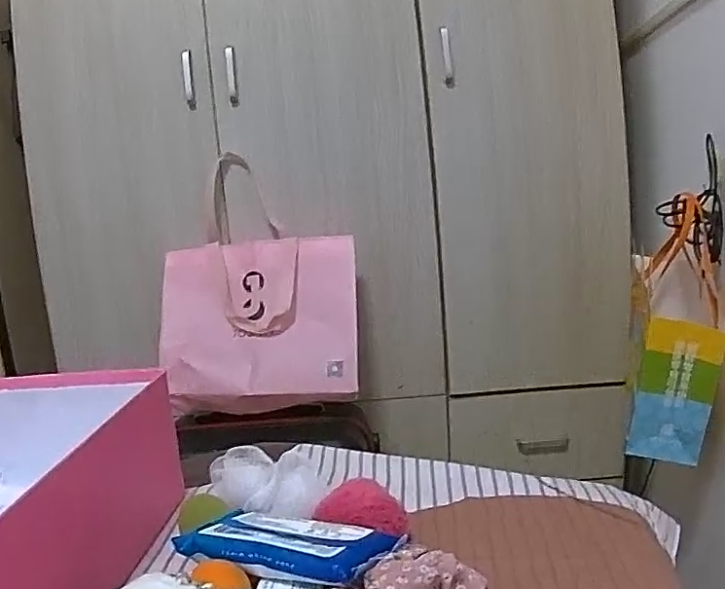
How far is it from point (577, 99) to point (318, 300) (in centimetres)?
57.4

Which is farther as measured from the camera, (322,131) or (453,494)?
(322,131)

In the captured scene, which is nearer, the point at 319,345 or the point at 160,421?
the point at 160,421

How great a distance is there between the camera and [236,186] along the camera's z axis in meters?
1.214

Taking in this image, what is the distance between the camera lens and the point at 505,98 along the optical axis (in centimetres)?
120.6

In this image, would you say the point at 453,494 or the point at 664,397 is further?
the point at 664,397

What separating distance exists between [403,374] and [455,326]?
0.125 m

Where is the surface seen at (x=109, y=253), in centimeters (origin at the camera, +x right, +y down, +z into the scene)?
(-43.7, -8.5, 122.4)

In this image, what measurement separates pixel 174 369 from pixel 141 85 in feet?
1.635

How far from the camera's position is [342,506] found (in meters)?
0.470

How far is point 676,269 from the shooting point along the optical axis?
0.923 m

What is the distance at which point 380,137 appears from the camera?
1.211m

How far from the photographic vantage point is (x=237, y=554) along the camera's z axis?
403mm

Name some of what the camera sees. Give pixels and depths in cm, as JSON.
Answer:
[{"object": "green ball", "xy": [203, 511], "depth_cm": 47.5}, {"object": "wardrobe", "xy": [310, 78], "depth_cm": 119.1}, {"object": "pink tote bag", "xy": [262, 321], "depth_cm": 112.8}, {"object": "blue wipes pack", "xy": [291, 545], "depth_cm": 40.3}, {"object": "pink pom-pom", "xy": [364, 506], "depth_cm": 46.7}]

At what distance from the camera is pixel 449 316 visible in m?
1.261

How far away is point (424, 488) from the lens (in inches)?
22.27

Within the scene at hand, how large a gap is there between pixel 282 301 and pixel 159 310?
0.252 metres

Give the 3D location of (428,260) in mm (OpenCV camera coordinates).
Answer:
(112, -60, 1245)
